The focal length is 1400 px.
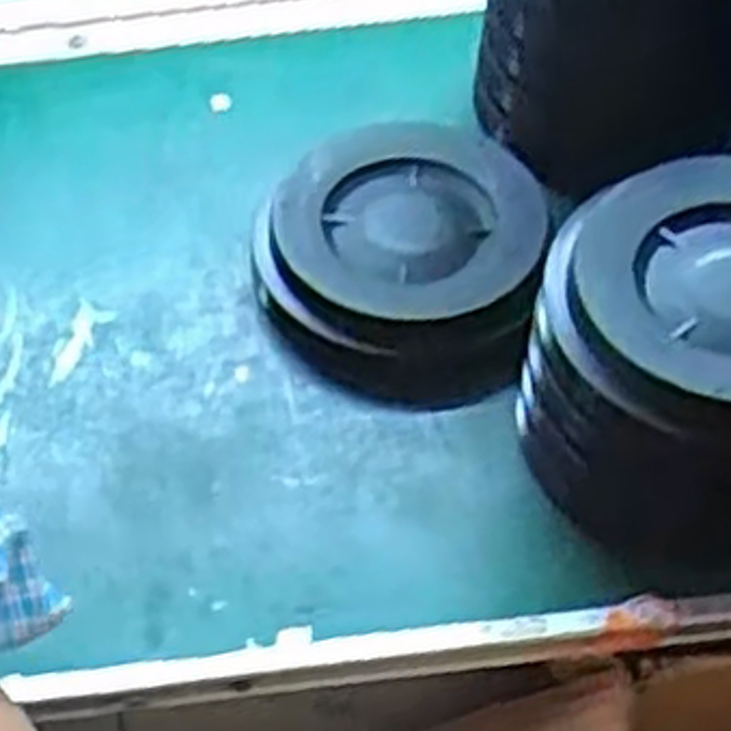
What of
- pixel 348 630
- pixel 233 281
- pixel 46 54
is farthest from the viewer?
pixel 46 54

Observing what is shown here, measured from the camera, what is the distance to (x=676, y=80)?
636 mm

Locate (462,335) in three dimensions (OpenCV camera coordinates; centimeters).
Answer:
(3.7, -1.1, 56.0)

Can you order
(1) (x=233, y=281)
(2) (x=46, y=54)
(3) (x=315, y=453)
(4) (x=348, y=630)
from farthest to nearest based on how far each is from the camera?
(2) (x=46, y=54), (1) (x=233, y=281), (3) (x=315, y=453), (4) (x=348, y=630)

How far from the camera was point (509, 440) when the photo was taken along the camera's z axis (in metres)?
0.55

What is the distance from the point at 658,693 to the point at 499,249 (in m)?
0.18

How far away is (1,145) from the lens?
636mm

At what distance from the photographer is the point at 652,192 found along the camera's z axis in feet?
1.71

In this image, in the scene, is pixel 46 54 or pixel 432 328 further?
pixel 46 54

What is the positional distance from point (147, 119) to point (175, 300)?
0.340ft

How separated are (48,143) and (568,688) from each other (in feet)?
1.09

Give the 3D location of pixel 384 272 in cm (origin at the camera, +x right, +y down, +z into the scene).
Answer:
(0.7, -3.6, 58.3)

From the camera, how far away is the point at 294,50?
682 mm

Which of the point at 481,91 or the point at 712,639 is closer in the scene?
the point at 712,639

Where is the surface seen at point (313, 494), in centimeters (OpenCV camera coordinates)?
(-1.9, 4.8, 52.9)

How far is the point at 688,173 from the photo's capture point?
0.53 metres

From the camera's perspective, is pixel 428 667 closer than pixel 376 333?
Yes

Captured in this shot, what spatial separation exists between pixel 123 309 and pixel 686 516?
0.796 feet

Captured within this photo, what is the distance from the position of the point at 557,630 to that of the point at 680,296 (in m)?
0.12

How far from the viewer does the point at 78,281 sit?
0.60m

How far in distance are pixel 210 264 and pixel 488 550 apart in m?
0.19

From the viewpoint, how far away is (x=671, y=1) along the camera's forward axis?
24.05 inches

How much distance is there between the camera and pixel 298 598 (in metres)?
0.49
